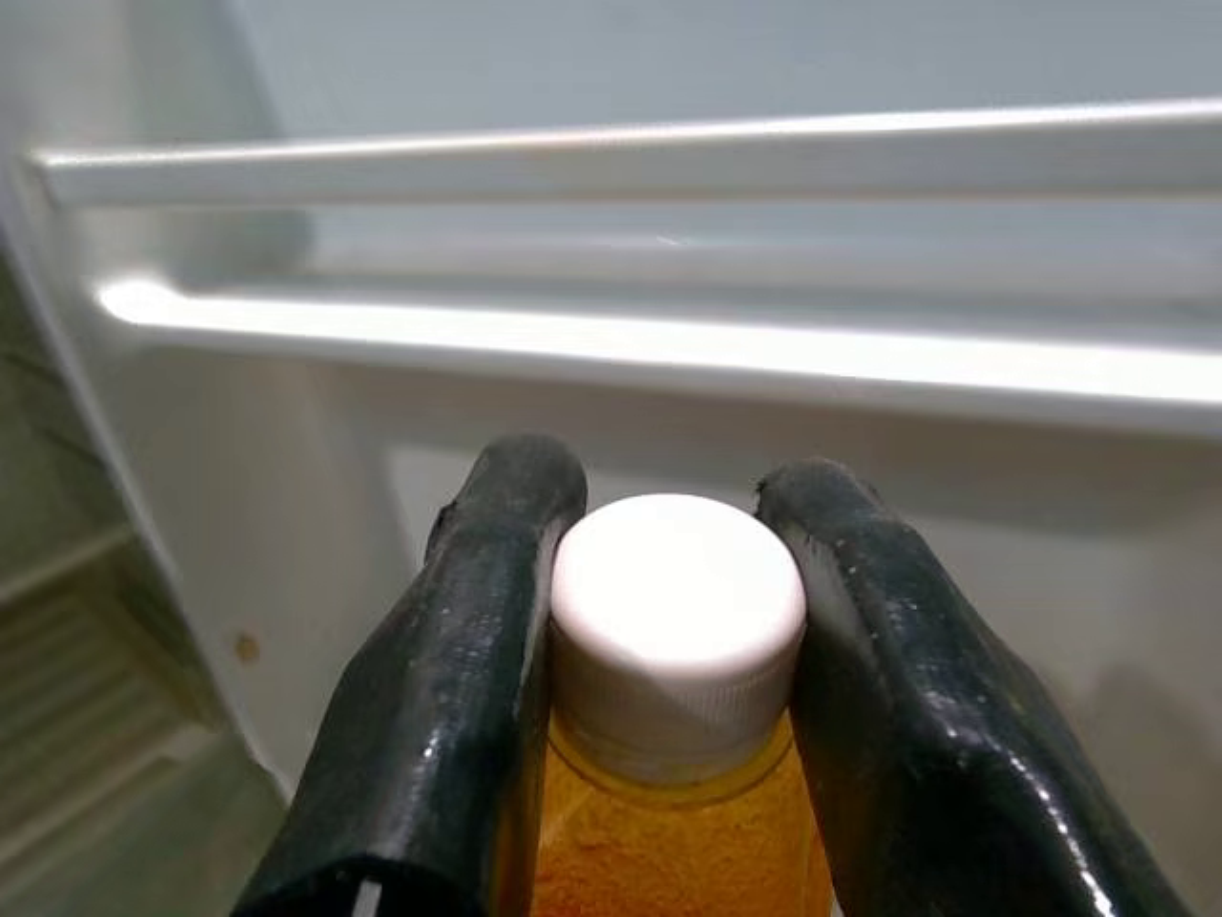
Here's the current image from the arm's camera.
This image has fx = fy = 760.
Tell me the distance between the bottle seen at (676,803) and the white cap seen at (676,591).
A: 0.01 m B: 0.02 m
B
What's the z-distance of the bottle from the camera?
A: 0.08 m B: 0.04 m C: 0.14 m
A
